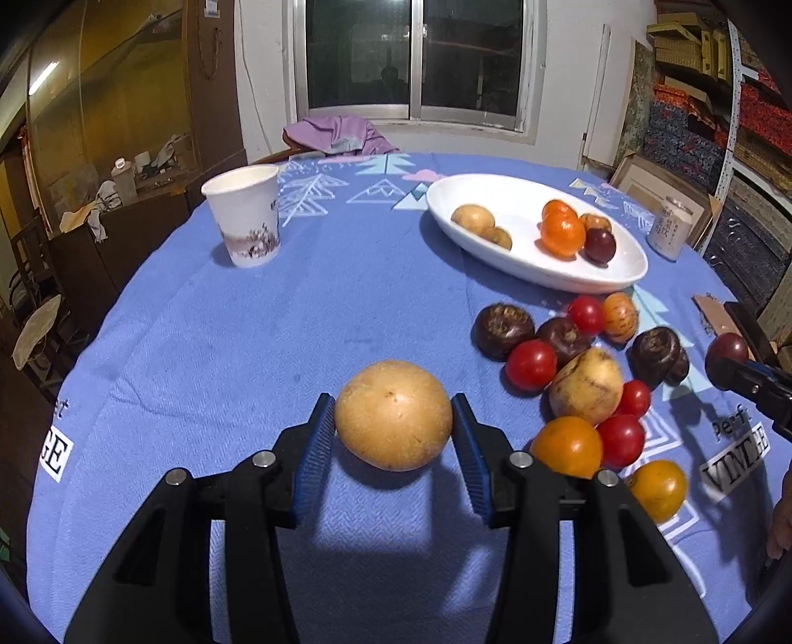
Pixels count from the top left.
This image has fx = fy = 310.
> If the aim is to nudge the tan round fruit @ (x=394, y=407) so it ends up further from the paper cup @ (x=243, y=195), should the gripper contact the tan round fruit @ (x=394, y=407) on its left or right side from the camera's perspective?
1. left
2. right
1. left
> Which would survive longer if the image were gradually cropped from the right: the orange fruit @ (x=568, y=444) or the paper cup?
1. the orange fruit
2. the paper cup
2. the paper cup
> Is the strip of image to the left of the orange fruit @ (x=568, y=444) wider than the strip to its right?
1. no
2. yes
2. yes
